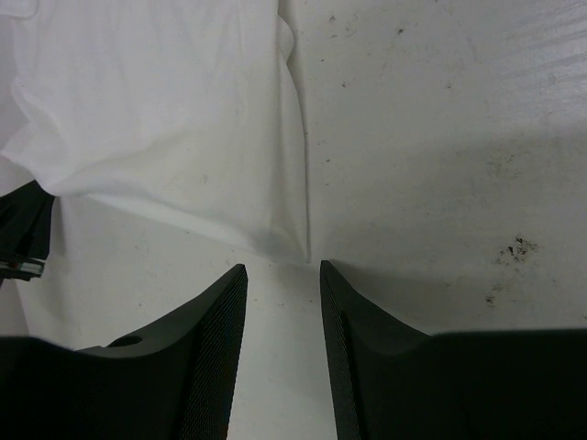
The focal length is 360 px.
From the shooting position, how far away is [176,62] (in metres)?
0.188

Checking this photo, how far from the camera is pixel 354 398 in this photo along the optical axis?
0.214 ft

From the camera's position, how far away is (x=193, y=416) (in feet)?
0.238

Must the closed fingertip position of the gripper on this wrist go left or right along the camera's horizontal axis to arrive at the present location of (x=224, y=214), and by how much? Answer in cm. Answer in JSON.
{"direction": "left", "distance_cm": 3.1}

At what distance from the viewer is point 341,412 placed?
8.5 cm

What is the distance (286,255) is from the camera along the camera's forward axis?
16.2 centimetres

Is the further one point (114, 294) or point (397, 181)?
point (114, 294)

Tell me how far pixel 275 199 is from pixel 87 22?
0.666ft

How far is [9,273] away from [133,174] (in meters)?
0.206

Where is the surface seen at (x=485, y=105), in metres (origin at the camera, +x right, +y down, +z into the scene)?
(0.054, -0.033, 0.101)

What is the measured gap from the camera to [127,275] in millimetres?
286

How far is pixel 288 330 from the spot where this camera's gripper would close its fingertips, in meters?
0.041

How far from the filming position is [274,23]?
142 millimetres

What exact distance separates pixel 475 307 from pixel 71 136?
0.327m

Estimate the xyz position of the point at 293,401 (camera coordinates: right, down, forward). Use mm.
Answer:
(-1, 91, 183)

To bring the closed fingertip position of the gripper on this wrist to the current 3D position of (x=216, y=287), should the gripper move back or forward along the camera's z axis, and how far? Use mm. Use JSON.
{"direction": "back", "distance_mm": 34}

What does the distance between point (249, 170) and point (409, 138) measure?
7.8 centimetres

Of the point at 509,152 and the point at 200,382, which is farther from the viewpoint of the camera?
the point at 509,152

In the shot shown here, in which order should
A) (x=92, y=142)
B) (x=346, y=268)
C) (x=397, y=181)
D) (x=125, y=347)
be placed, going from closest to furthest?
1. (x=125, y=347)
2. (x=397, y=181)
3. (x=346, y=268)
4. (x=92, y=142)

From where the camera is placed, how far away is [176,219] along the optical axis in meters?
0.217

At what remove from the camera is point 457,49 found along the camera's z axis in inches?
4.03

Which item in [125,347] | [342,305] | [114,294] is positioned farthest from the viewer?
[114,294]

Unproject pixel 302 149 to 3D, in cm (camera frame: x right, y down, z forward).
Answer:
(0.3, -3.0, 14.7)

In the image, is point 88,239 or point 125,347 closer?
point 125,347

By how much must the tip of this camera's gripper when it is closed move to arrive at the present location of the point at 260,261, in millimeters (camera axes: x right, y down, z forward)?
(-12, -1, 27)

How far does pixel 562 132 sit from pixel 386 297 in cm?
7.5

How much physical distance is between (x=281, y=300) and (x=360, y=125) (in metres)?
0.090
